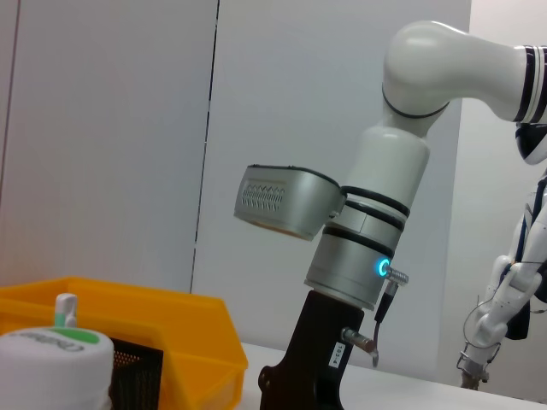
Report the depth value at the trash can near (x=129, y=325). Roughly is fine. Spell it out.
Sixteen inches.
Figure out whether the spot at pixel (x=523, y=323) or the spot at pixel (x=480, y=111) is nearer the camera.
The spot at pixel (x=523, y=323).
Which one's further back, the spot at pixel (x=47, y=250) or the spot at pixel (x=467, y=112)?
The spot at pixel (x=467, y=112).
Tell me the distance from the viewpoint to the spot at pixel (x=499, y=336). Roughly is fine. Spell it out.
Sixty-eight inches.
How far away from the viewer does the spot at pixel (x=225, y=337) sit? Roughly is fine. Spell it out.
Twenty inches.
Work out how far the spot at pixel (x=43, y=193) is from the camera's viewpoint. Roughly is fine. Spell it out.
Twenty-two inches.
